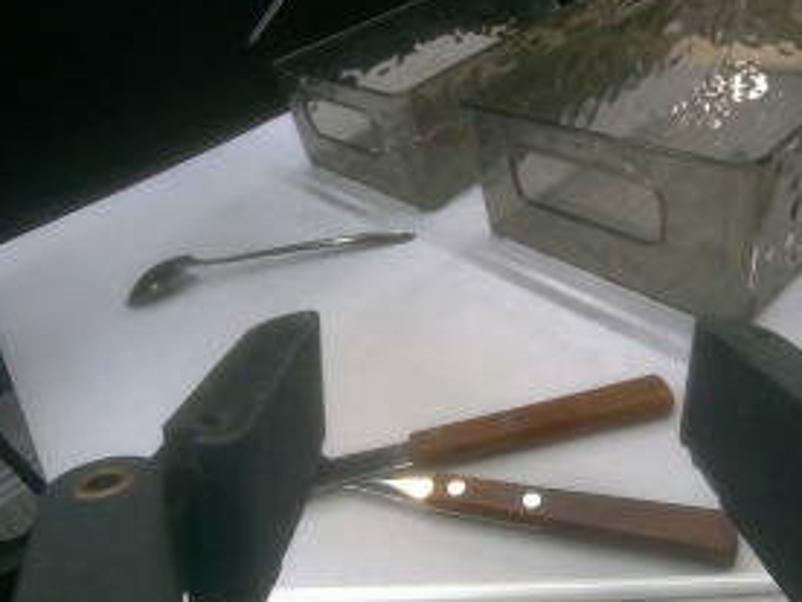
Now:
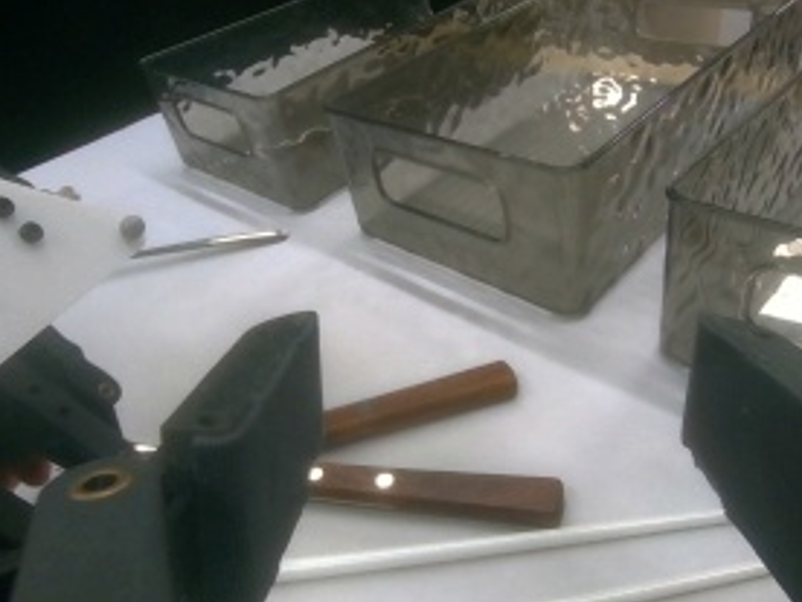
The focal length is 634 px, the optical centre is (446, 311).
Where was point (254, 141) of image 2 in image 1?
[383, 138]
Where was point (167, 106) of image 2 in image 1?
[296, 106]
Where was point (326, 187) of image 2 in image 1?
[455, 185]
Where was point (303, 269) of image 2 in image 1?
[431, 270]
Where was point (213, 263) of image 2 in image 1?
[341, 262]
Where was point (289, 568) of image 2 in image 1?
[430, 596]
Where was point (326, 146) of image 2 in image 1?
[457, 143]
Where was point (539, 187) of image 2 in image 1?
[705, 185]
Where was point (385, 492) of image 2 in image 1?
[532, 513]
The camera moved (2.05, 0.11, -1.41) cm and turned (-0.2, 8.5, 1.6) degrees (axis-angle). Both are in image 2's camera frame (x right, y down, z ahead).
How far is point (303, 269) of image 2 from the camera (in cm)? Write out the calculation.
In image 1: (431, 270)
Lens distortion: small
Corrected for the turn = (431, 270) rotated by (0.2, -8.5, -1.6) degrees = (335, 269)
Parallax in x = 335 - 303 = 32 px
Pixels from centre = 335 - 446 = -111 px
Depth = (focal length * move right - pixels from centre * move ahead) / parallax = (634 * 2.05 - (-111) * (-1.41)) / 32 = (1299.7 - 156.51) / 32 = 1143.19 / 32 = 35.7 cm
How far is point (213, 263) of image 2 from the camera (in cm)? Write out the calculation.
In image 1: (341, 262)
Lens distortion: small
Corrected for the turn = (341, 262) rotated by (0.2, -8.5, -1.6) degrees = (240, 262)
Parallax in x = 240 - 213 = 27 px
Pixels from centre = 240 - 446 = -206 px
Depth = (focal length * move right - pixels from centre * move ahead) / parallax = (634 * 2.05 - (-206) * (-1.41)) / 27 = (1299.7 - 290.46) / 27 = 1009.24 / 27 = 37.4 cm
